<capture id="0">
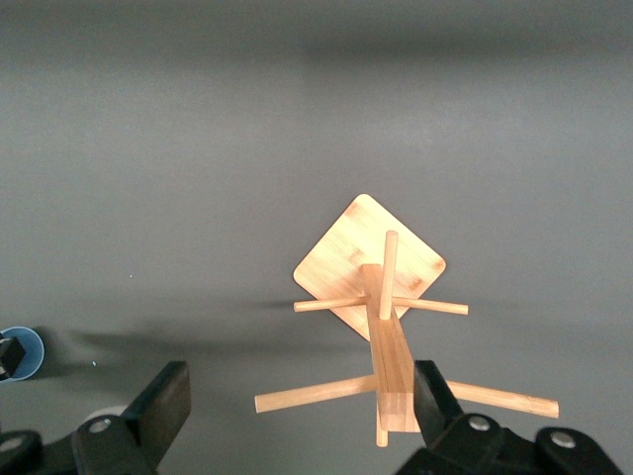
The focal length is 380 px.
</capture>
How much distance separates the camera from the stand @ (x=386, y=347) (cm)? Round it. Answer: 28 centimeters
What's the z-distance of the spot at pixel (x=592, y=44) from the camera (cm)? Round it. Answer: 50 centimeters
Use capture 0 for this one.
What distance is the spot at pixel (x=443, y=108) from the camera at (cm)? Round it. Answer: 52 centimeters
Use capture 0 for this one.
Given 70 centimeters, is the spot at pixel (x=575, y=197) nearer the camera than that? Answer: yes
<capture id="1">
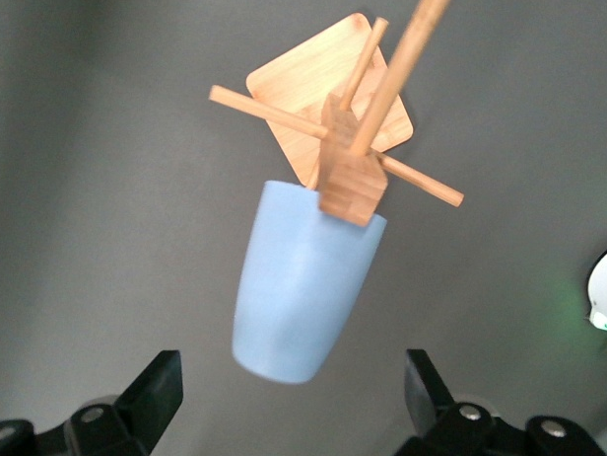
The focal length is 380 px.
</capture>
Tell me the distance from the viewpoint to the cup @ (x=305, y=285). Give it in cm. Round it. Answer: 20 centimeters
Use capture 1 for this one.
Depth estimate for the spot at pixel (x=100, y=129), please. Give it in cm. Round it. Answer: 51 centimeters
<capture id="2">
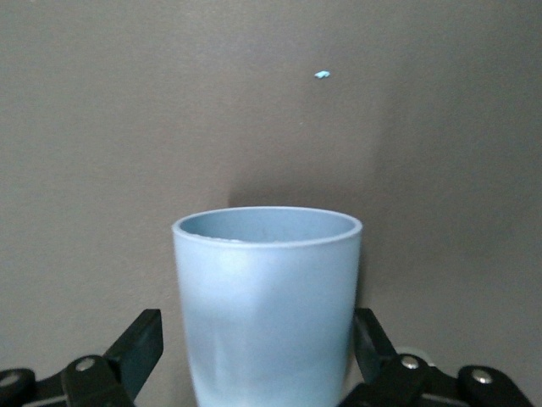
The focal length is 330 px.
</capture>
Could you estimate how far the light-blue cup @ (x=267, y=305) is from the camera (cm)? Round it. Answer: 12 centimeters
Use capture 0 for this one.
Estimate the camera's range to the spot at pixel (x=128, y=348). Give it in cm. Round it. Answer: 60 centimeters
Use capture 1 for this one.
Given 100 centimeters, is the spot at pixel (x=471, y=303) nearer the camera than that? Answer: yes
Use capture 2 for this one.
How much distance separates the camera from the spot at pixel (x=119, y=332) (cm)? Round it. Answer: 19 centimeters
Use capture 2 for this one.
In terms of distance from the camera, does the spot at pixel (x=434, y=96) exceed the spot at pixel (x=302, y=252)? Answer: yes
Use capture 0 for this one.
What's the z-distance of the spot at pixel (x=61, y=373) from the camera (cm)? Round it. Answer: 62 centimeters
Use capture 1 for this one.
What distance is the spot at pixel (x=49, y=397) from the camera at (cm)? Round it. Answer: 73 centimeters
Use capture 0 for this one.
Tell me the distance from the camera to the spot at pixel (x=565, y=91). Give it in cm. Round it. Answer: 51 centimeters
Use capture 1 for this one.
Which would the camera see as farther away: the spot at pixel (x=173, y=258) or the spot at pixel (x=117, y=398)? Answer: the spot at pixel (x=173, y=258)
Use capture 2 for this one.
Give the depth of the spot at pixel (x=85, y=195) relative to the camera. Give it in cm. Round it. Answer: 18 centimeters
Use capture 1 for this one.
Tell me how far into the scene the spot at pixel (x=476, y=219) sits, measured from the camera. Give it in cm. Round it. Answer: 53 centimeters
